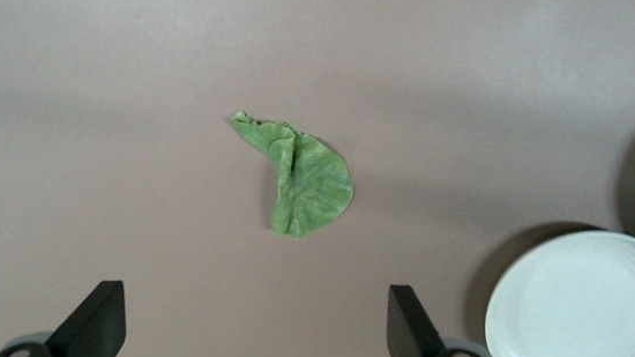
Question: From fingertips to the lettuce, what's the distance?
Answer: Approx. 29.2 cm.

